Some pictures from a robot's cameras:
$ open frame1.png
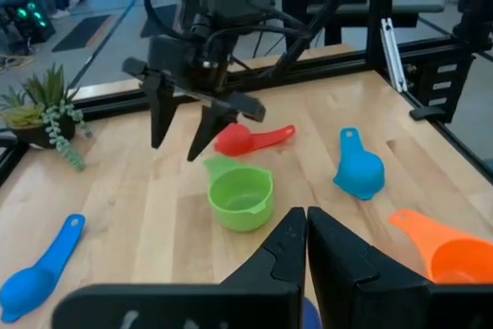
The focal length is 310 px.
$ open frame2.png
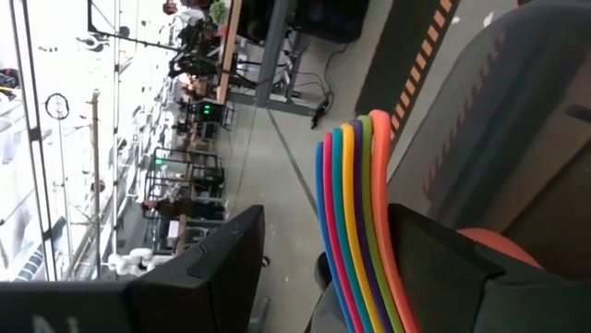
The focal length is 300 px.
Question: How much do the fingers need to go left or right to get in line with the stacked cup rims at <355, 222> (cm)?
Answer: 0.8 right

